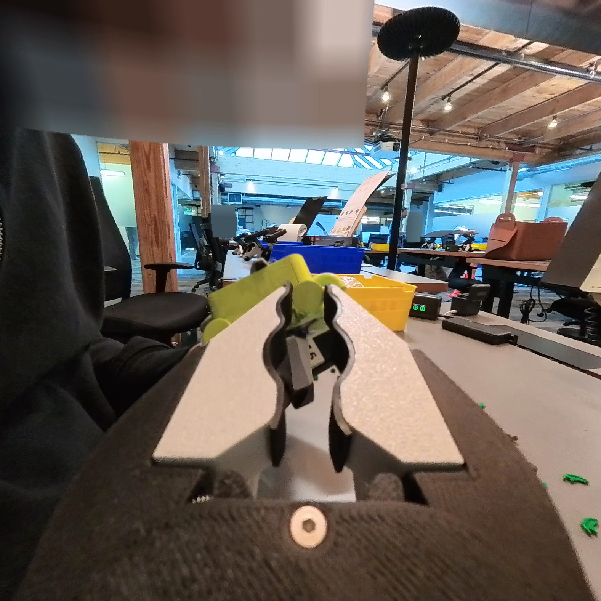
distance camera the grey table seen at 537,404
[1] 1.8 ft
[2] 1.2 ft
2

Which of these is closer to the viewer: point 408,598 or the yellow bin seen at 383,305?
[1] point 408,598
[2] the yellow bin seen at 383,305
1

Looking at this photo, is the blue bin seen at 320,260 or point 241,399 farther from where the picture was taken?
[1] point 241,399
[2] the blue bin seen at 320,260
2

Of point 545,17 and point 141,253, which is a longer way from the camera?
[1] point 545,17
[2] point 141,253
1

